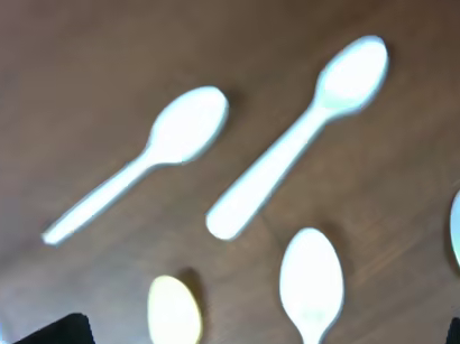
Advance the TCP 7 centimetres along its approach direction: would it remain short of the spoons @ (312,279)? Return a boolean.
True
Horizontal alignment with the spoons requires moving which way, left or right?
Going by the photo, right.
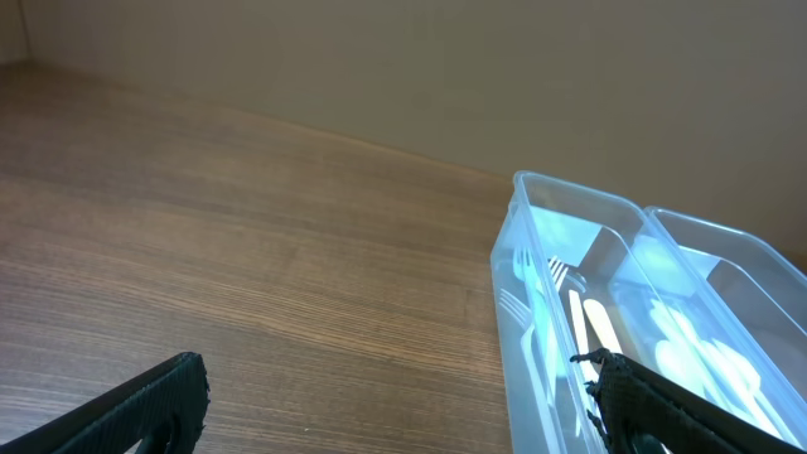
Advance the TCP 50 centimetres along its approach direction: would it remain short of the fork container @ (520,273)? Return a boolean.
False
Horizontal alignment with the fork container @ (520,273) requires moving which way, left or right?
Going by the photo, right.
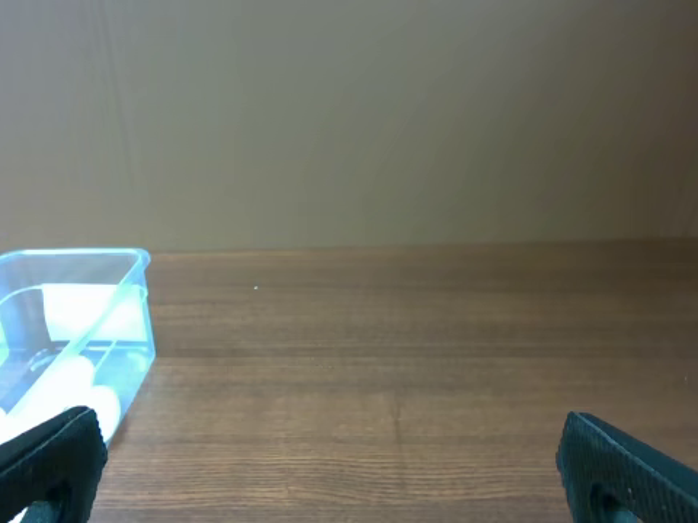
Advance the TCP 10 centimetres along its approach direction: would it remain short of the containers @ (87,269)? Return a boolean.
True
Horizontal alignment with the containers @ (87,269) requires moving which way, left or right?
Going by the photo, left.
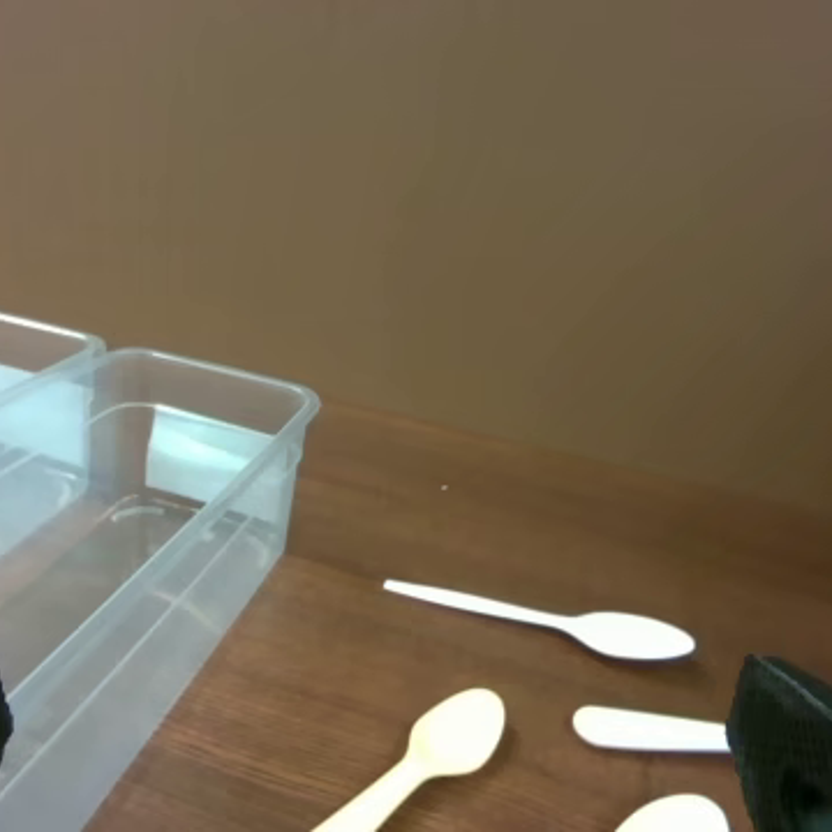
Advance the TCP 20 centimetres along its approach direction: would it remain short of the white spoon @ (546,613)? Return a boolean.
True
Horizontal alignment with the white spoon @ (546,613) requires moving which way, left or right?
Going by the photo, right.
